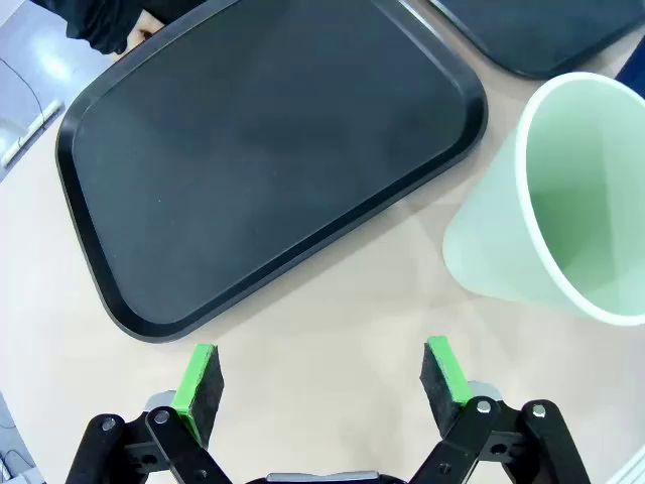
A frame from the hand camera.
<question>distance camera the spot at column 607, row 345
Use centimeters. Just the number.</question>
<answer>22.2</answer>
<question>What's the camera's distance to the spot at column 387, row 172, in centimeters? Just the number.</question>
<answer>25.5</answer>
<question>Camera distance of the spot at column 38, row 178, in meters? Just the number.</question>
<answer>0.296</answer>
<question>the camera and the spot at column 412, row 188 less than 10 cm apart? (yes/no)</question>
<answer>no</answer>
